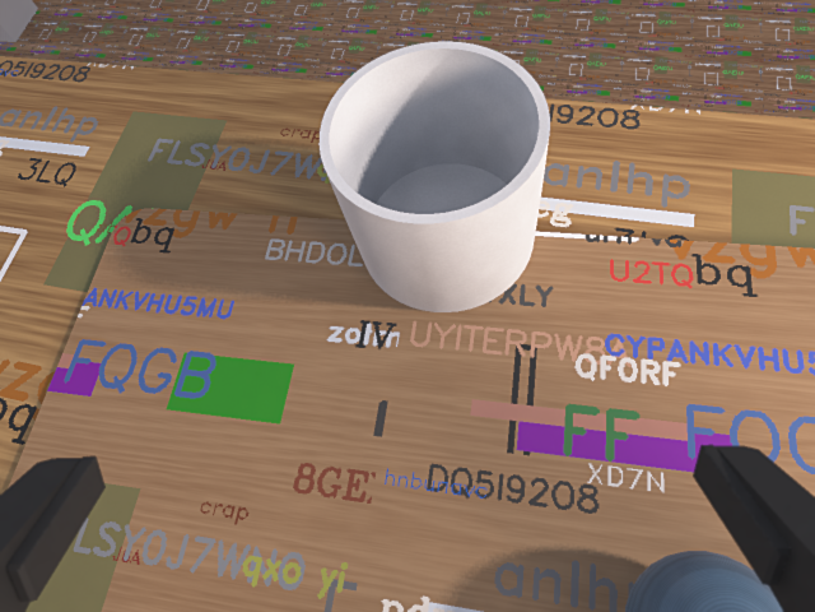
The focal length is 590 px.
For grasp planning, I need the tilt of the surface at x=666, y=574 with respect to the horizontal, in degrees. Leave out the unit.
63

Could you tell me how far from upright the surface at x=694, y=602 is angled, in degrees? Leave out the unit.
55

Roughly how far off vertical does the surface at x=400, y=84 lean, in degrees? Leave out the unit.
0

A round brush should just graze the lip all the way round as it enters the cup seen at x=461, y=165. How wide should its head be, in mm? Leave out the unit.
66

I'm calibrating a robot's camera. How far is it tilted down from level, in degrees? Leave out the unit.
64

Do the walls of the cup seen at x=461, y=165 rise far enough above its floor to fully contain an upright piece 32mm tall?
Yep

